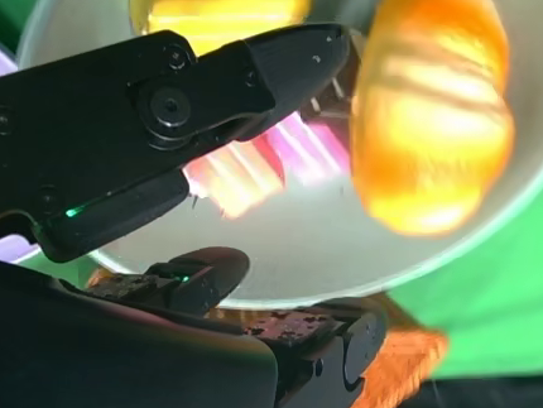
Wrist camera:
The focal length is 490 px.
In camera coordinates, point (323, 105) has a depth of 20.4 cm.
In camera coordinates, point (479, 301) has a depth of 48.0 cm.
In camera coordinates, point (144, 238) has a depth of 22.8 cm.
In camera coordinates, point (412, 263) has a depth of 25.9 cm.
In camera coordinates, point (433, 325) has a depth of 50.3 cm.
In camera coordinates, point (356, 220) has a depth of 27.4 cm.
